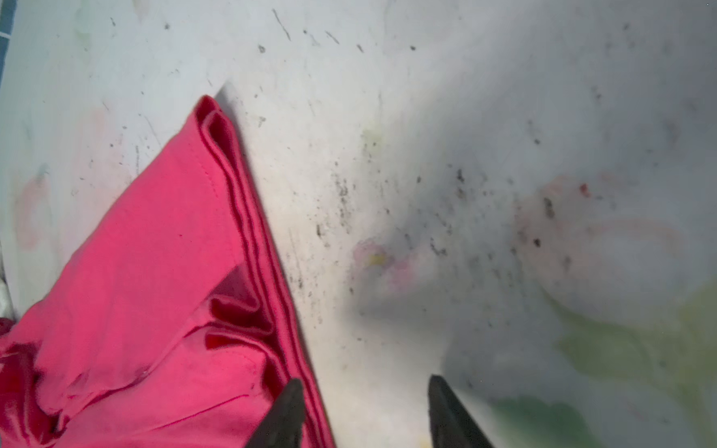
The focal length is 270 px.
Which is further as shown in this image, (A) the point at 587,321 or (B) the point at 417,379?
(B) the point at 417,379

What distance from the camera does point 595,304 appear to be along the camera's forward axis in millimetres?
77

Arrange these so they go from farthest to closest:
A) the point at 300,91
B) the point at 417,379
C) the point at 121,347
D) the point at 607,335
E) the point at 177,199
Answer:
the point at 121,347
the point at 177,199
the point at 300,91
the point at 417,379
the point at 607,335

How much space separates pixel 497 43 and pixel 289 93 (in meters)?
0.087

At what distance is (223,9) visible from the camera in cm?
15.0

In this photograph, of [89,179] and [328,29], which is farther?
[89,179]

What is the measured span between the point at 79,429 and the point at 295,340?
10.69 inches

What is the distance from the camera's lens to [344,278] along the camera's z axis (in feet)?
0.387

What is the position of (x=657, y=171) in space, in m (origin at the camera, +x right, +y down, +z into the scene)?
(0.077, -0.013, 0.070)

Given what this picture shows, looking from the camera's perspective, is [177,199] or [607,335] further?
[177,199]

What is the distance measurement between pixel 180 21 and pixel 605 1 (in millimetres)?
207

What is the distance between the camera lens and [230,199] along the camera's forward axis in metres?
0.141

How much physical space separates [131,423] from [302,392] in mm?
199

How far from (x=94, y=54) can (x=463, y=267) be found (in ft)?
1.054

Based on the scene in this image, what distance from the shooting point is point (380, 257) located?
0.360ft

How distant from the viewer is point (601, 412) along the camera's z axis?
0.077m

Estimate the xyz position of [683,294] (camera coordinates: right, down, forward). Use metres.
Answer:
(0.083, 0.017, 0.068)

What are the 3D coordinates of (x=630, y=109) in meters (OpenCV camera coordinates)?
(0.072, -0.028, 0.072)

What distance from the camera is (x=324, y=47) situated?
119mm

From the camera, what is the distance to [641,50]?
0.234 ft

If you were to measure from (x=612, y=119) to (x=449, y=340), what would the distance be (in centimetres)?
7.8

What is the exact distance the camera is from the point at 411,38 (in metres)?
0.101

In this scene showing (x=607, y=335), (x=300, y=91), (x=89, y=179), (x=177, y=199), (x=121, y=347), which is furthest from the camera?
(x=89, y=179)
